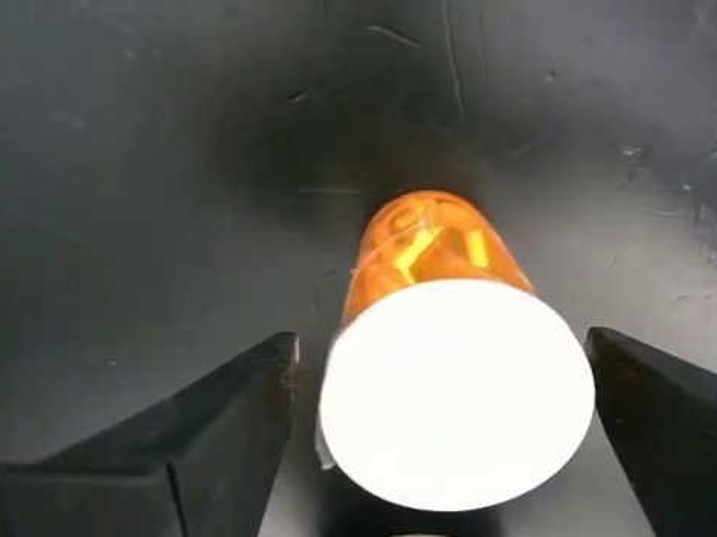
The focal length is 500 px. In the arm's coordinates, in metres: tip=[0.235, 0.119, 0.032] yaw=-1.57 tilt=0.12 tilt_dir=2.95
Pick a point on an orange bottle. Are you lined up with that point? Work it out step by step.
Orange bottle: at (440, 351)
Spot straight below the gripper: (452, 356)
Error right in the picture ≈ -0.004 m
Error up in the picture ≈ 0.016 m
Picture right, in the arm's axes = (cos(yaw), sin(yaw)) = (cos(-1.57), sin(-1.57)) = (0.001, -1.000)
Picture up, in the arm's axes = (-sin(yaw), cos(yaw)) = (1.000, 0.001)
Move = error right · picture right + error up · picture up = -0.004 · (0.001, -1.000) + 0.016 · (1.000, 0.001) = (0.016, 0.004) m
Goal = tip + move = (0.235, 0.119) + (0.016, 0.004) = (0.251, 0.123) m
Distance to move = √(0.016² + 0.004²) = 0.016 m
Lined up (within 0.02 m)? 0.016 < 0.02, so yes
